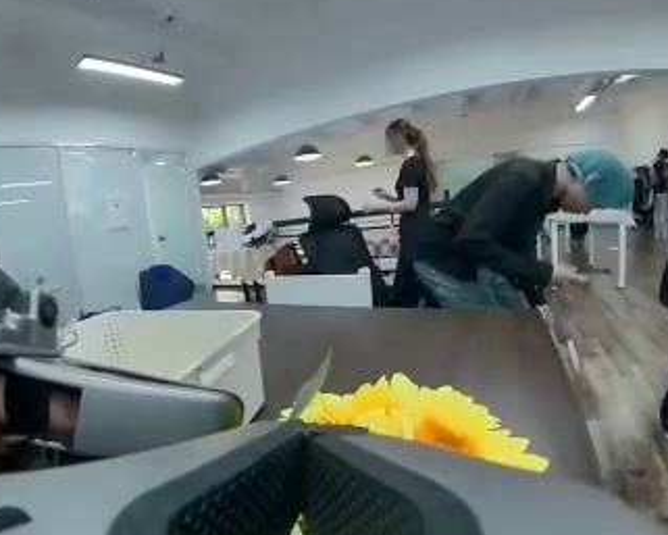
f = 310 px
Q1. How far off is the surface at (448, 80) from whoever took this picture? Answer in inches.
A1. The depth is 115.4 in.

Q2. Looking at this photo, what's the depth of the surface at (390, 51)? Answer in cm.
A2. Roughly 310.0 cm.

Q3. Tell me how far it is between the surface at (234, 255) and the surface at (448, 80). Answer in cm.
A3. My estimate is 297.0 cm.

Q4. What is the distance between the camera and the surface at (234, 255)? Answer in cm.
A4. 331.8 cm, roughly.

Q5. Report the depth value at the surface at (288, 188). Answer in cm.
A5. 630.2 cm from the camera.

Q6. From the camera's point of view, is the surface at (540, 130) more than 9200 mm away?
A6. no

